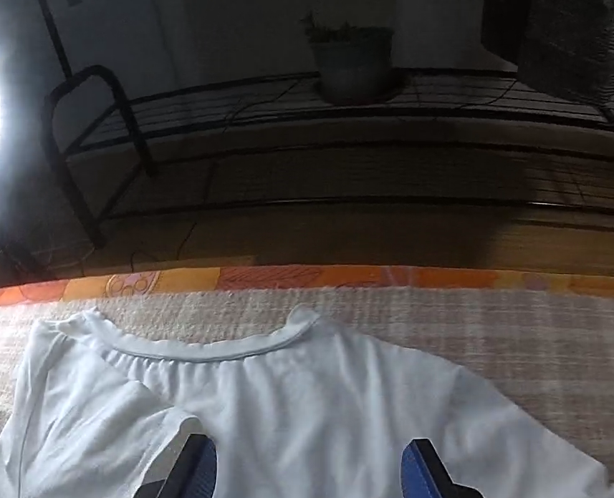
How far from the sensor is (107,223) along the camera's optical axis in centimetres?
100.0

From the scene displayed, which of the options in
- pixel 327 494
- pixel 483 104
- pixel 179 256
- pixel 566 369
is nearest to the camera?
pixel 327 494

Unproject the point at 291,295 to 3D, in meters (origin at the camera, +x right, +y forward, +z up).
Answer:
(-0.010, 0.290, -0.031)

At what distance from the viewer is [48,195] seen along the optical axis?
3.941ft

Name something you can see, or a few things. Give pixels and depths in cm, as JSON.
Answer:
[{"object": "checked blanket", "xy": [552, 334], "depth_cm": 23.2}, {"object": "white T-shirt", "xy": [301, 477], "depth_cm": 19.2}]

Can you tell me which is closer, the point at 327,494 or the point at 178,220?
the point at 327,494

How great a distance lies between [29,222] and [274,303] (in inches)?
46.16

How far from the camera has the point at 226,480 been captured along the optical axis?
0.195 m

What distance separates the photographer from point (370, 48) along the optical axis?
695mm

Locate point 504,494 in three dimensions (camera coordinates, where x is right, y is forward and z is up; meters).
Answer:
(0.094, 0.166, -0.110)

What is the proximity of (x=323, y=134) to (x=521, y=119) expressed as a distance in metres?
0.528

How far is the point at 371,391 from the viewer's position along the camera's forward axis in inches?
8.75

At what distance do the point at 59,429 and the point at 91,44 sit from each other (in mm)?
1274

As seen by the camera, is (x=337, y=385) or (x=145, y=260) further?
(x=145, y=260)

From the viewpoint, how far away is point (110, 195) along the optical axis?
107.1cm

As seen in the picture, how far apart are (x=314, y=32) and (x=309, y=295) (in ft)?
1.939

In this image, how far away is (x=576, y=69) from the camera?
45.7cm

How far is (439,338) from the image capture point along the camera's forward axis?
0.244 meters
